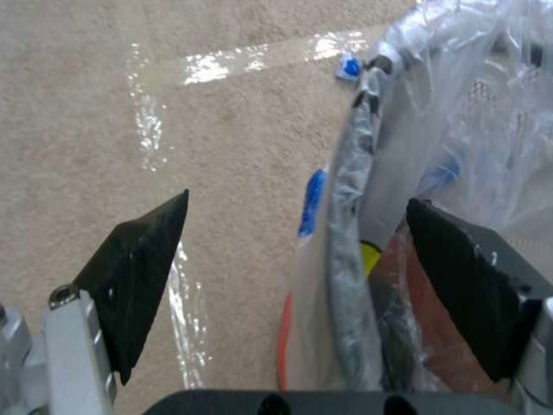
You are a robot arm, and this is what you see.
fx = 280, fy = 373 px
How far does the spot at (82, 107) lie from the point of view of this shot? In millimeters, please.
396 mm
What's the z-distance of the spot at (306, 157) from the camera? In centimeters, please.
41.1 cm
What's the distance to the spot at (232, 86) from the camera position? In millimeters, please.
437 mm
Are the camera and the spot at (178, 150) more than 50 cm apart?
no
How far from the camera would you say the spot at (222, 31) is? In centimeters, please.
47.1 cm
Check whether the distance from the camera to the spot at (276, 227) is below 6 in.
no
